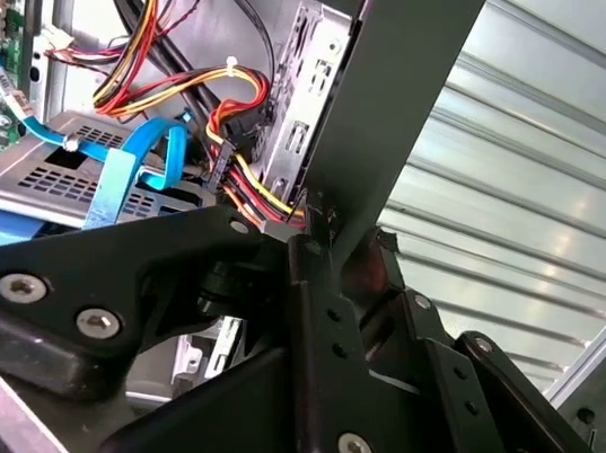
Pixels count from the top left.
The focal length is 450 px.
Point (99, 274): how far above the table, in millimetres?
It's 263 mm up.
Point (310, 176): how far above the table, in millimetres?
Its height is 172 mm.
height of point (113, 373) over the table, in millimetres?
It's 280 mm up.
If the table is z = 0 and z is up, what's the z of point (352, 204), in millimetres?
Its height is 172 mm.
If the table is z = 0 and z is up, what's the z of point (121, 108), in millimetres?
Its height is 64 mm.
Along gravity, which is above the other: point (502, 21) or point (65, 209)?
It's point (65, 209).
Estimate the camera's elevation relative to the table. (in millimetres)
It's 333 mm up.
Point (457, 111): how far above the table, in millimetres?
Its height is 0 mm.
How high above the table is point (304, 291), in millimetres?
Its height is 253 mm.
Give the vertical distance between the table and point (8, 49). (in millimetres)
It's 19 mm up.
